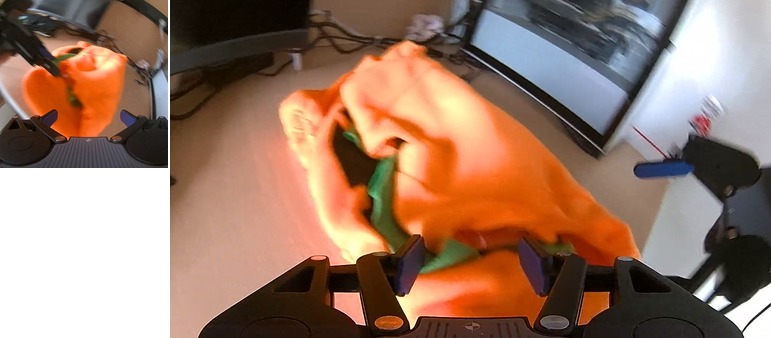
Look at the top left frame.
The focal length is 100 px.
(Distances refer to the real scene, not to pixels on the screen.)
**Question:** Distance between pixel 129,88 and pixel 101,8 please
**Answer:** 35.1 cm

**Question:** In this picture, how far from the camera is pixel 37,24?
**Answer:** 39.7 cm

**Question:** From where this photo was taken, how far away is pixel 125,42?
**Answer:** 48.6 cm

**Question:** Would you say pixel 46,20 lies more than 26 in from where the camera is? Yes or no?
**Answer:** No

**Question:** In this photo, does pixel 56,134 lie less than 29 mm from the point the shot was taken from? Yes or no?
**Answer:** No

